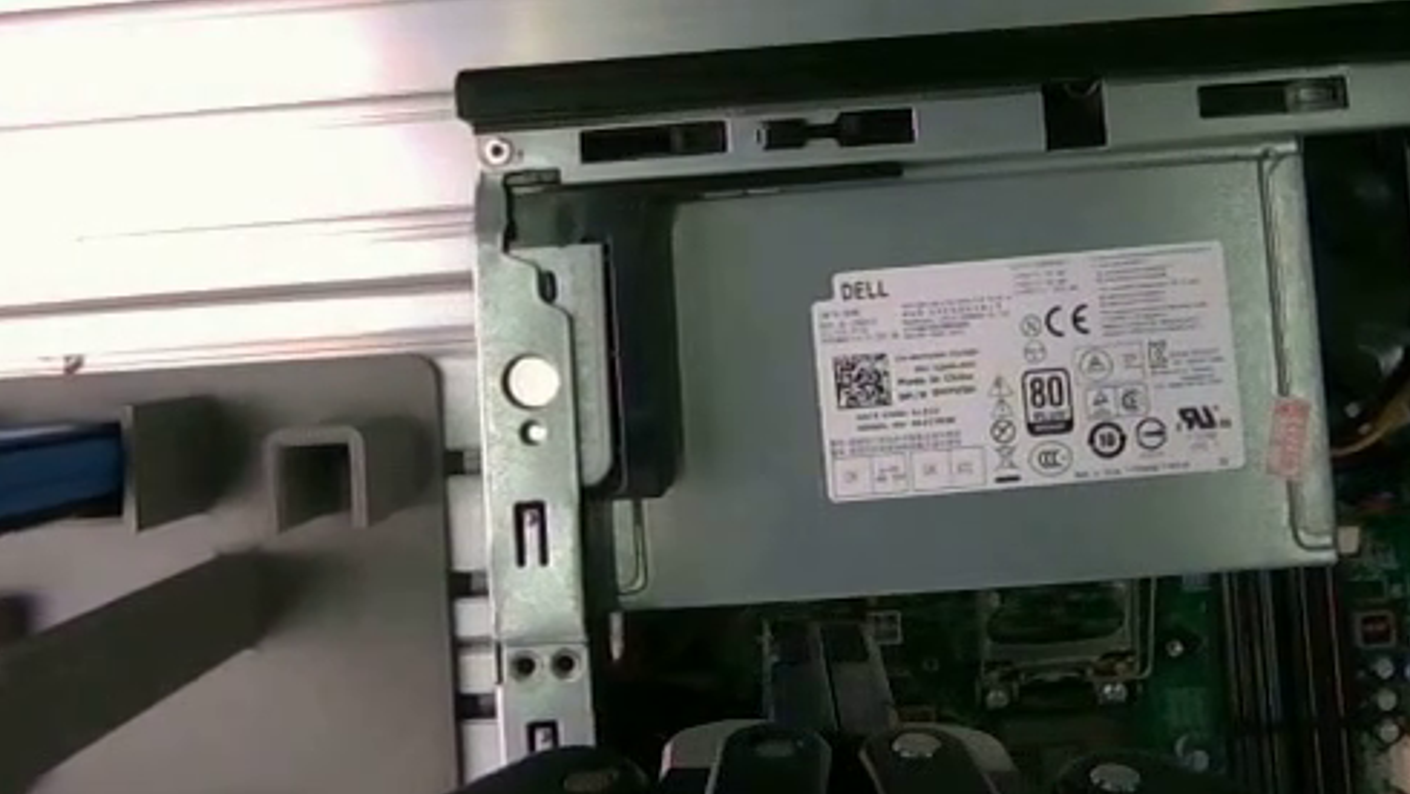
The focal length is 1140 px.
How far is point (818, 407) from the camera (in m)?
0.213
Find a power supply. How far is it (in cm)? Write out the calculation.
Pixel: (982, 398)
Endpoints: (680, 384), (1315, 343)
Size in pixels = sqrt((1315 - 680)^2 + (384 - 343)^2) = 636 px
Real size: about 11.9 cm
Distance = focal length * real size / size in pixels = 1140 * 11.9 / 636 = 21.3 cm
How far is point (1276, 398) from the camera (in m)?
0.210
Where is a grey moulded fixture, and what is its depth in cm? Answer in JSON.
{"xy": [266, 599], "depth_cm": 36.9}
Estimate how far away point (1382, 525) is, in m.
0.343
